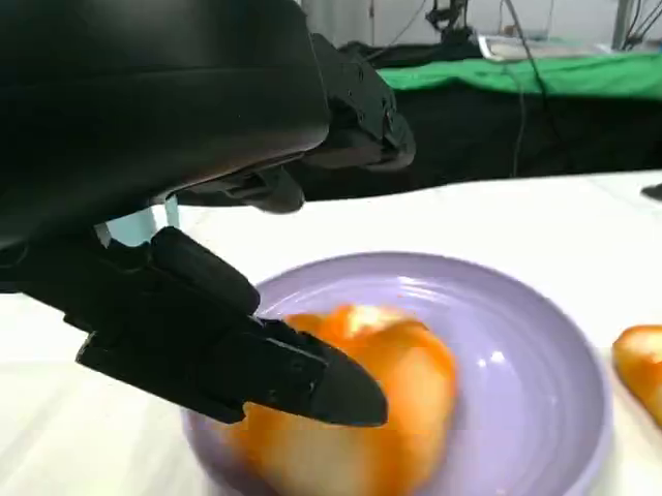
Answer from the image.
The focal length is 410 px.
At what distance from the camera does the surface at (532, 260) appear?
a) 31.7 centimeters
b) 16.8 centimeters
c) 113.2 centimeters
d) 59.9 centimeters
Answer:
a) 31.7 centimeters
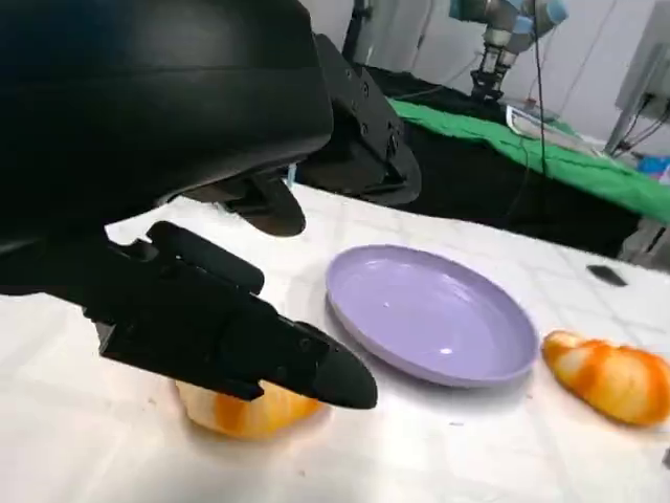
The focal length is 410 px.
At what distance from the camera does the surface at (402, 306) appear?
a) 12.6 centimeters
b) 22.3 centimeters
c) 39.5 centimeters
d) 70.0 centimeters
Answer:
c) 39.5 centimeters
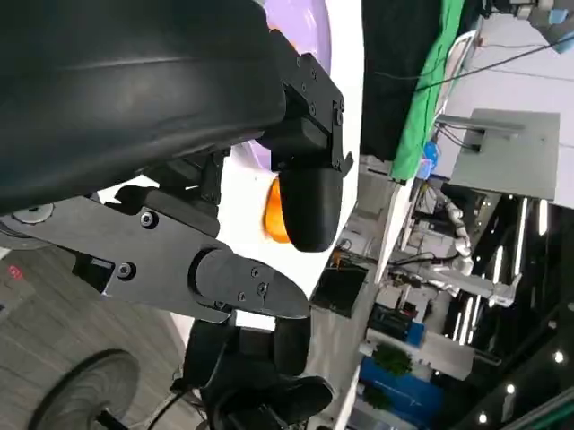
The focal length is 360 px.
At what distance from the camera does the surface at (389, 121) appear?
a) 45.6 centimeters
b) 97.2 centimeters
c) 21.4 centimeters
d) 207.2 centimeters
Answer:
b) 97.2 centimeters
